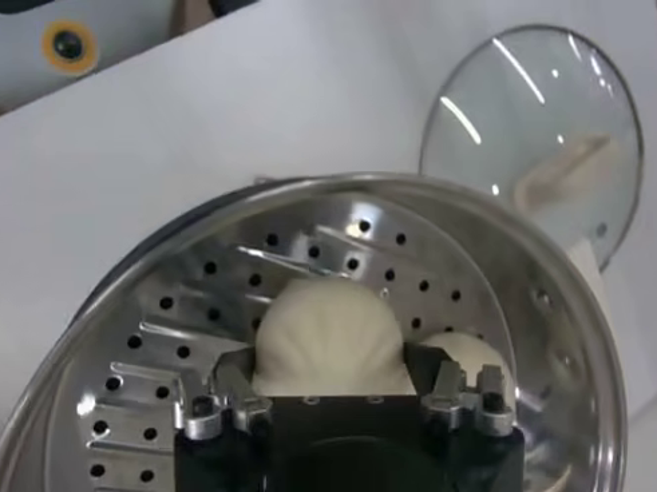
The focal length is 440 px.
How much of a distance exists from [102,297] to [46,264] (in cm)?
22.6

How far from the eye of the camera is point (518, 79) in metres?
0.463

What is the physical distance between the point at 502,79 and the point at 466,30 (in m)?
0.062

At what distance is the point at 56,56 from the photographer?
746mm

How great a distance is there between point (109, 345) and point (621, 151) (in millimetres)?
562

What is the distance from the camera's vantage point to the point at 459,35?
438 mm

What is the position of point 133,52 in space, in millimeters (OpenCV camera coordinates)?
(-356, -351, 790)

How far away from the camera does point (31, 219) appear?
0.322 metres

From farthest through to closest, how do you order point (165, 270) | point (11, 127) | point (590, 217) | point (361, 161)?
point (590, 217)
point (361, 161)
point (11, 127)
point (165, 270)

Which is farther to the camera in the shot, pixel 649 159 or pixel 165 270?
pixel 649 159

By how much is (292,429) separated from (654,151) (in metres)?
0.586

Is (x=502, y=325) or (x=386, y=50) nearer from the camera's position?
(x=502, y=325)

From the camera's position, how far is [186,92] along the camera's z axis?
0.355 m

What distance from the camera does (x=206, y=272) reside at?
22.7 centimetres

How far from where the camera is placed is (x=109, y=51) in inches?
30.30

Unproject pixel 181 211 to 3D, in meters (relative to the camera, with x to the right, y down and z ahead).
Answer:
(-0.121, -0.028, 0.359)

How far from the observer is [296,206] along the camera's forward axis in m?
0.235

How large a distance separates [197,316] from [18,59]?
0.778 meters

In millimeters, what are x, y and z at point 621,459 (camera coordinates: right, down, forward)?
(161, 117, 244)

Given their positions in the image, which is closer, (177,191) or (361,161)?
(177,191)

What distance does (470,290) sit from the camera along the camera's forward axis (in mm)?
279

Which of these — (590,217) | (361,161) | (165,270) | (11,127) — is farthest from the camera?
(590,217)

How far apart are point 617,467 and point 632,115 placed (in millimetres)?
432
